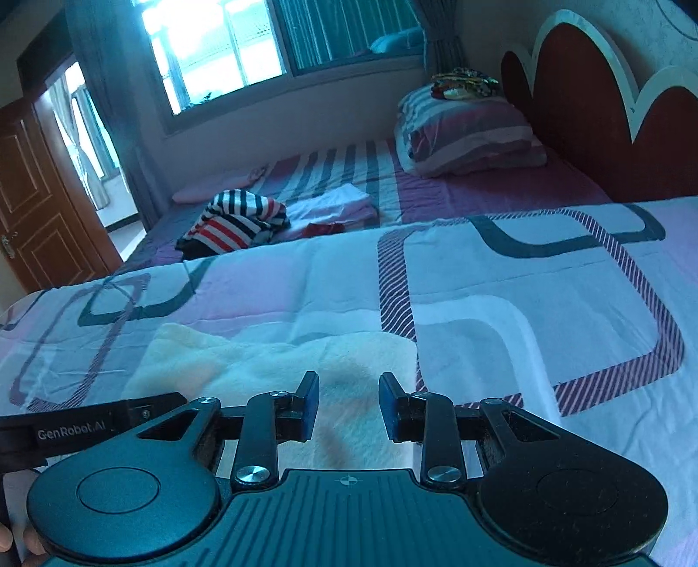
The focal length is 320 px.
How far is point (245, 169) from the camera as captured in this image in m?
1.608

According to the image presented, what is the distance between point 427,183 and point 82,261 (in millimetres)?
2595

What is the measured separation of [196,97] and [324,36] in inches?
35.73

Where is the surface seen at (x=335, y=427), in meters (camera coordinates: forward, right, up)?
(0.147, -0.005, -0.060)

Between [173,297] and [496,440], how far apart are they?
0.366 m

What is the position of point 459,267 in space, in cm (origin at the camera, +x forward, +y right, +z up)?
(27.4, 10.0, 3.0)

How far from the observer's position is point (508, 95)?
4.149 feet

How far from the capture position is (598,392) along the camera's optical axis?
15.4 cm

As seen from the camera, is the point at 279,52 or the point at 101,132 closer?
the point at 279,52

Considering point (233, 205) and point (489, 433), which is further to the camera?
point (233, 205)

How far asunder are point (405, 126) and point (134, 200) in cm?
167.8

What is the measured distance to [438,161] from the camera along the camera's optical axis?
3.379 feet

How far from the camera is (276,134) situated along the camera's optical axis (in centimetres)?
161.5

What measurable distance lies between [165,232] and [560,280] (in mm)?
1489

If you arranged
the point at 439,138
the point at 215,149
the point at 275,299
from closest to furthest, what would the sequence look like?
the point at 275,299, the point at 439,138, the point at 215,149

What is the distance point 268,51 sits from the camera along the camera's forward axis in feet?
4.814

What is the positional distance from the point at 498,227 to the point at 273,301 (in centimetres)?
23.7

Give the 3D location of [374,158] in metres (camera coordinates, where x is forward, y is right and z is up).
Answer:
(1.350, 0.125, 0.638)

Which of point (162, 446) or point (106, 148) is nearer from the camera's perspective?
point (162, 446)

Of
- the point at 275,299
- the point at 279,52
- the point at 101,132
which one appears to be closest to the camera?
the point at 275,299

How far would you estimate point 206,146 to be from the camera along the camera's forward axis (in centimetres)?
163.4

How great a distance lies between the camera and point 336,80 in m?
1.426

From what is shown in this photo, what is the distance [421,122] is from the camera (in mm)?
1055
